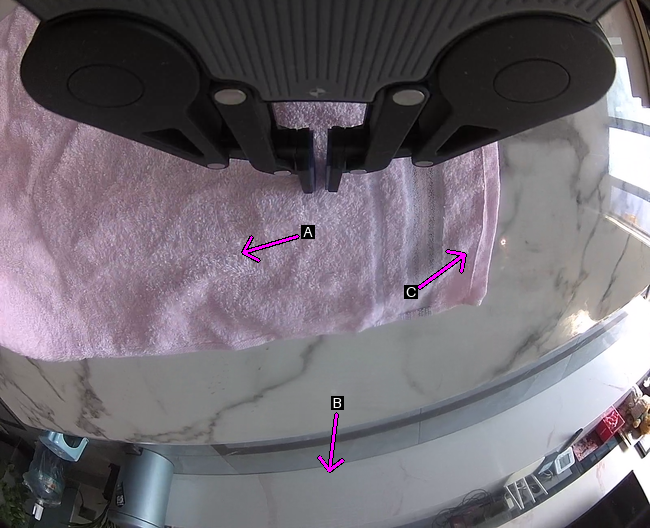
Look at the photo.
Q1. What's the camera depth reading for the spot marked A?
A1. 6.4 in.

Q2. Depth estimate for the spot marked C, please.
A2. 7.1 in.

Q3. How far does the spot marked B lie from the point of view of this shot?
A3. 37.6 in.

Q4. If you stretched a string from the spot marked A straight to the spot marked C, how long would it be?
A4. 5.4 in.

